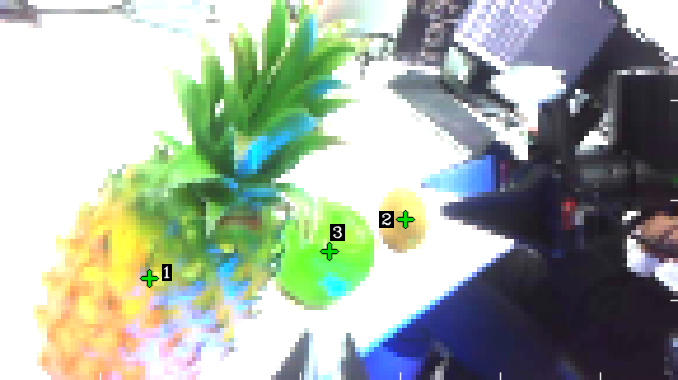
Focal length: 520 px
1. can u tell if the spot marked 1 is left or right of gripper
left
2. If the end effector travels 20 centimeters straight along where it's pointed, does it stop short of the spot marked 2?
yes
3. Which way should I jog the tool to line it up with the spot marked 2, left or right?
right
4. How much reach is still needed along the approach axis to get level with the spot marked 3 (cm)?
roughly 22.6 centimeters
